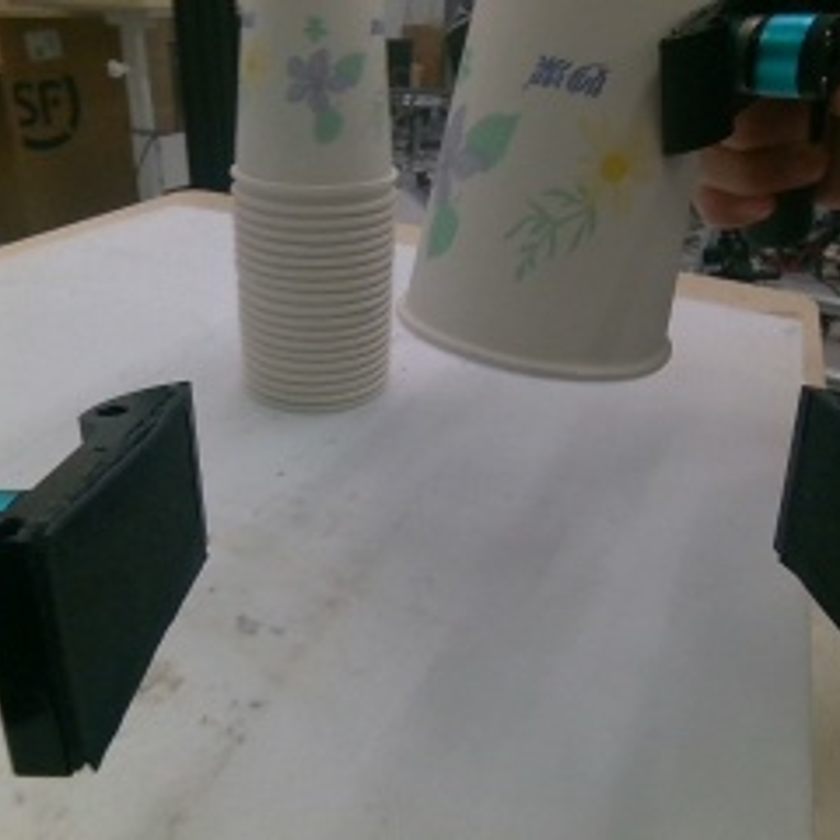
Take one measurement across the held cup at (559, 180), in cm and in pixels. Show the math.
Real span ≈ 5.4 cm
Endpoints: (440, 164), (686, 197)
Span in pixels = √((686 − 440)² + (197 − 164)²) = 248 px
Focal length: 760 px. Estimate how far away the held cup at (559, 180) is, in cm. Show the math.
Depth = focal length × real span ÷ span in pixels = 760 × 5.4 ÷ 248 = 16.5 cm
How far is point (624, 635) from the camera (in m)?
0.24
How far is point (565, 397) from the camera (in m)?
0.38
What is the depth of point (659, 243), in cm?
16.4
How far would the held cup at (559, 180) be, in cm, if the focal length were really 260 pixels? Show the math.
Depth = focal length × real span ÷ span in pixels = 260 × 5.4 ÷ 248 = 5.7 cm
